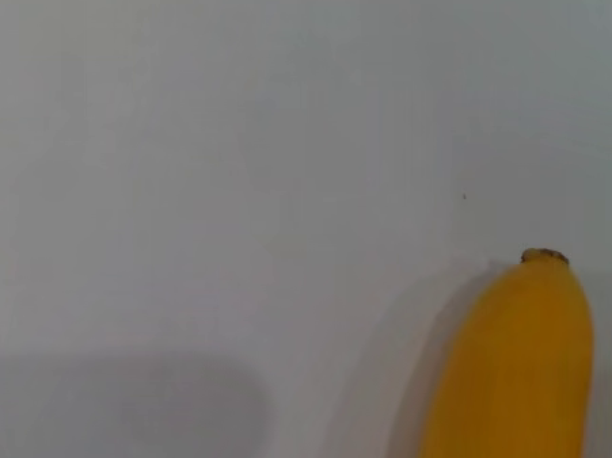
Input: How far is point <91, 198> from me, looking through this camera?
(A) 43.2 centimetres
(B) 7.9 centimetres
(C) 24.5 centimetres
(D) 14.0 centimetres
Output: (C) 24.5 centimetres
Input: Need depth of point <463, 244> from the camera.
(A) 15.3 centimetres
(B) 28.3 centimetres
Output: (B) 28.3 centimetres
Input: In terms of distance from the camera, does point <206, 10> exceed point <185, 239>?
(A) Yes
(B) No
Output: (A) Yes
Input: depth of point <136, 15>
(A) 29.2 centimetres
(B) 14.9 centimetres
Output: (A) 29.2 centimetres
